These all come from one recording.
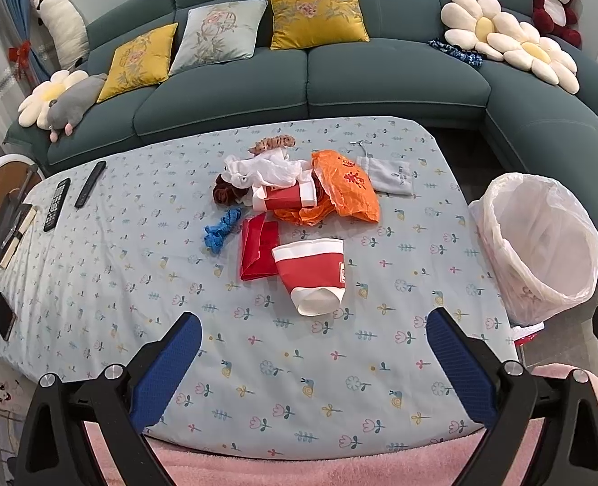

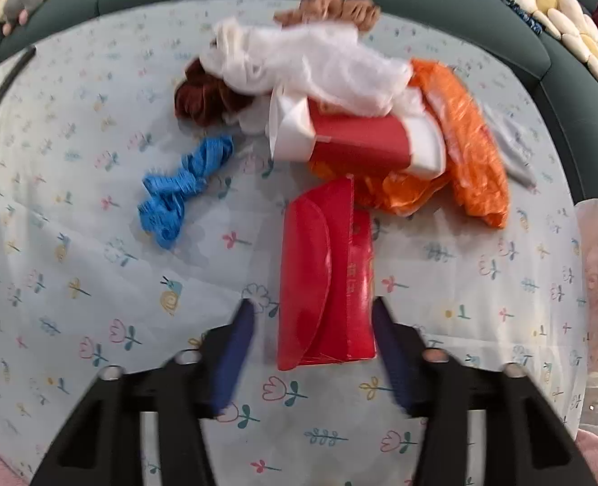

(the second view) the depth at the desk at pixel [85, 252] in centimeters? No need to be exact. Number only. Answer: 15
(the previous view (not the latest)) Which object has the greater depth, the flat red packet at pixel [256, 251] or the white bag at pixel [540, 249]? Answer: white bag
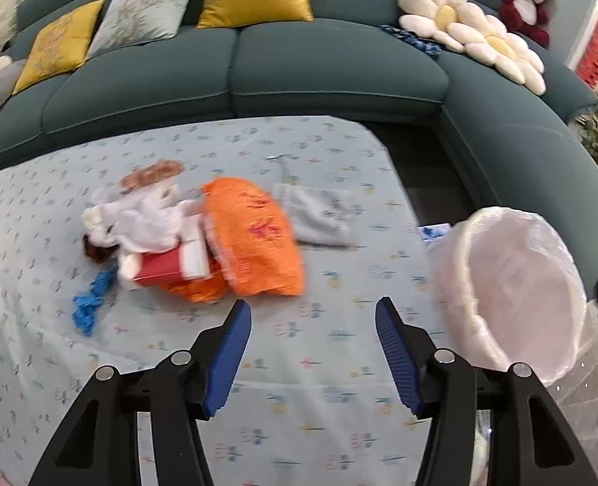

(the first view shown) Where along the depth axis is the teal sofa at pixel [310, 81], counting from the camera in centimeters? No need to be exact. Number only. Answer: 83
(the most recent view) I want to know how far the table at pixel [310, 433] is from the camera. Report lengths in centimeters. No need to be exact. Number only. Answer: 20
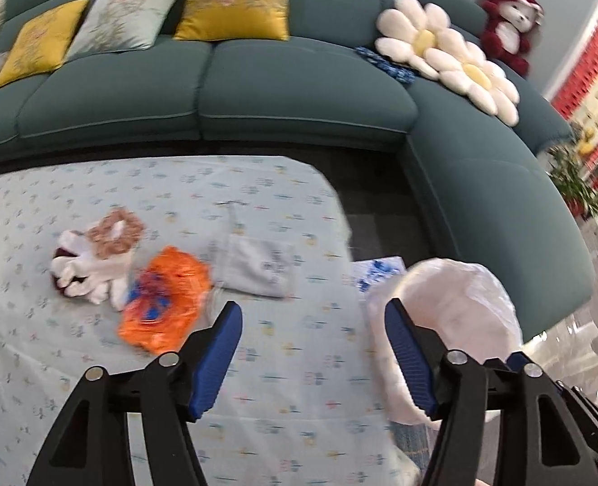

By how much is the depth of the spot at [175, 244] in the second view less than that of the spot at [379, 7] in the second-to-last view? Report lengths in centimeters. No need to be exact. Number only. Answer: 70
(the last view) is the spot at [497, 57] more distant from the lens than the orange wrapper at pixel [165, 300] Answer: Yes.
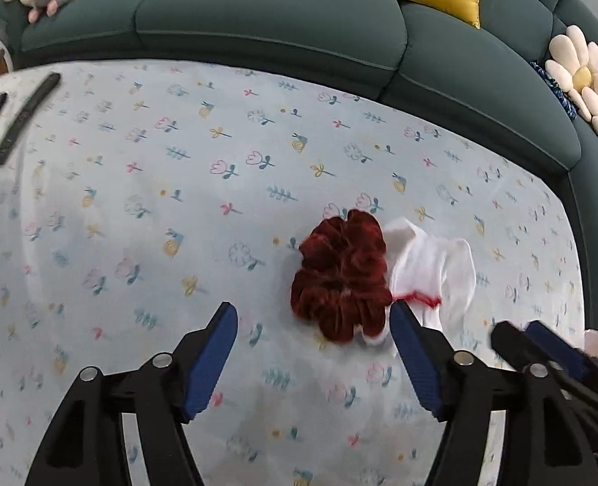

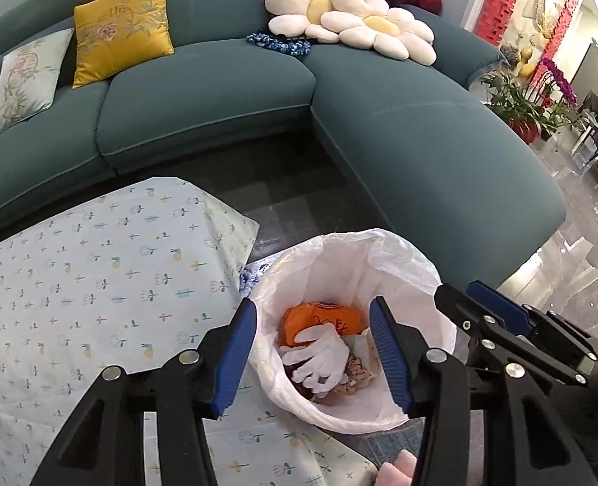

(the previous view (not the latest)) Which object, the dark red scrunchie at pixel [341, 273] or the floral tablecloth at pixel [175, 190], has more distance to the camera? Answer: floral tablecloth
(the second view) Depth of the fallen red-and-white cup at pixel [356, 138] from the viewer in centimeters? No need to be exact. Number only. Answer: 13
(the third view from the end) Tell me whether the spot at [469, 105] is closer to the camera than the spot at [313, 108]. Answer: No.
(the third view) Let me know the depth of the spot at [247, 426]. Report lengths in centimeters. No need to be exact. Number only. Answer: 20
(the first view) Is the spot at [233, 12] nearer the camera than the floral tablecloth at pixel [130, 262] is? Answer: No.
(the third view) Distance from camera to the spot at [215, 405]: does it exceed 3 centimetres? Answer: Yes.
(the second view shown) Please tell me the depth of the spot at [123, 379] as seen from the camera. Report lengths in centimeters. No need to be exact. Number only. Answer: 7
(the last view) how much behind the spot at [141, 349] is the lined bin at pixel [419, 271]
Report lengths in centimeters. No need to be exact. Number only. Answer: 6
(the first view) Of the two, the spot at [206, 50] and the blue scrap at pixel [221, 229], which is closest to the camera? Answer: blue scrap at pixel [221, 229]
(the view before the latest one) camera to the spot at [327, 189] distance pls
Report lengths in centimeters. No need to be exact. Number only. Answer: 22
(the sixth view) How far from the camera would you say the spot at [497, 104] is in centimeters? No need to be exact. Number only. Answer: 116
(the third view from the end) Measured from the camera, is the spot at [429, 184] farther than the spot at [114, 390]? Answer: Yes.
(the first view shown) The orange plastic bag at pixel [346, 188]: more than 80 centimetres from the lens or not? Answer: No.
